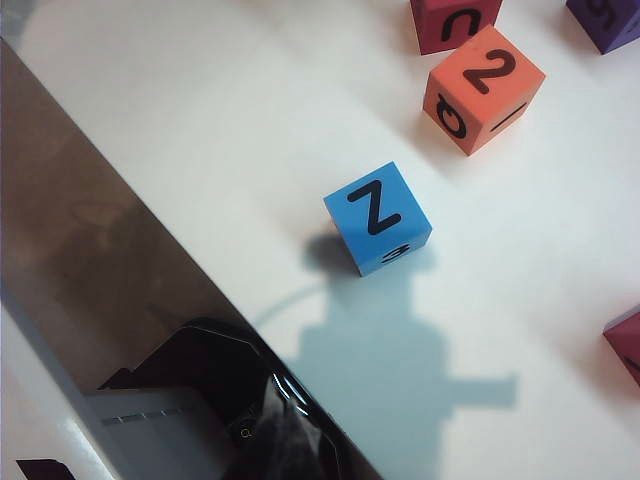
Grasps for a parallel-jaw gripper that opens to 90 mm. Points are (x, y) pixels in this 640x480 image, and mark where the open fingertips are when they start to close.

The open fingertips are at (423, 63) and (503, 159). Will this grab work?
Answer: Yes

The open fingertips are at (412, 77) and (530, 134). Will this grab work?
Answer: Yes

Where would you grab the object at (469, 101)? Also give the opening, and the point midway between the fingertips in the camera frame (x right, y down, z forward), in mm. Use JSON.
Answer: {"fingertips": [[414, 98], [540, 113]], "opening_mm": 84, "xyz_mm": [103, -91, 314]}

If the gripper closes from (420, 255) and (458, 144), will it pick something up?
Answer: No

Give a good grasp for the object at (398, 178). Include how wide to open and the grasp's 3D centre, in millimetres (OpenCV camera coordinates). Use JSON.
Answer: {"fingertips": [[328, 250], [424, 199]], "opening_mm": 73, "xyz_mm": [34, -9, 306]}

